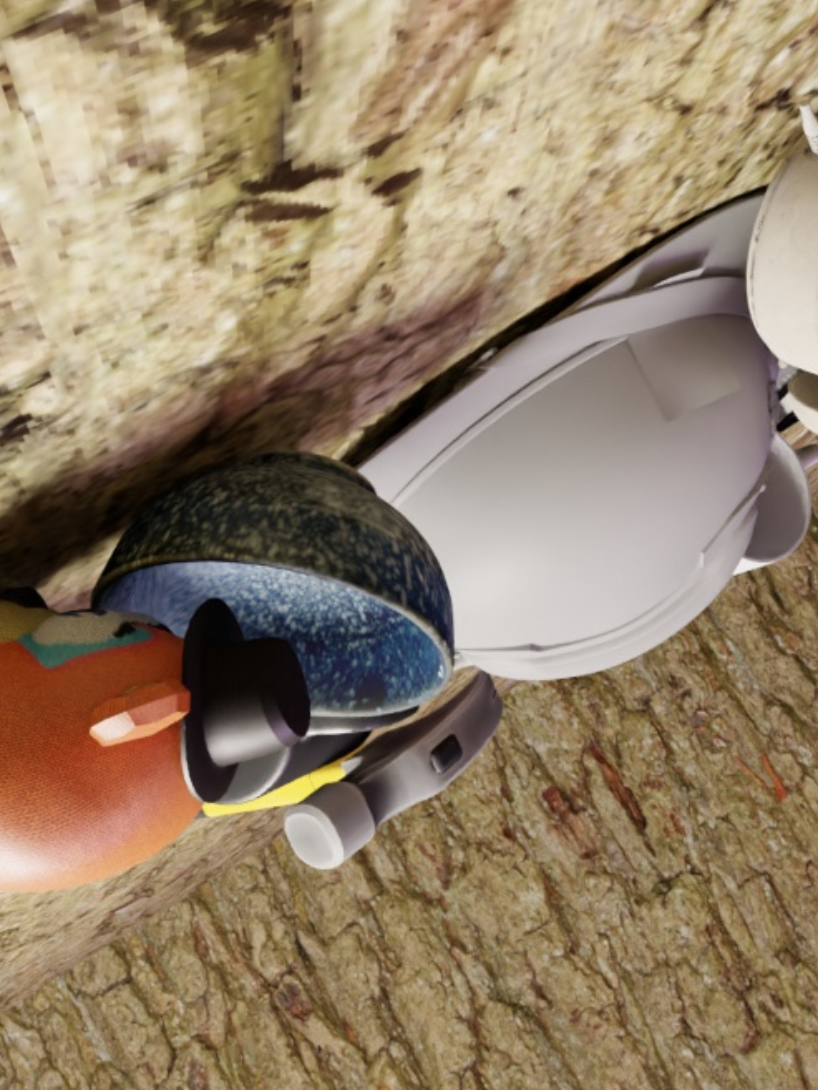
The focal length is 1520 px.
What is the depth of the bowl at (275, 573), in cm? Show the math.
Opposite edges: (148, 504), (451, 674)
Physical size ≈ 11.2 cm
Apparent size = √((451 - 148)² + (674 - 504)²) = 347 px
Distance from the camera = focal length · physical size / apparent size = 1520 · 11.2 / 347 = 49.1 cm
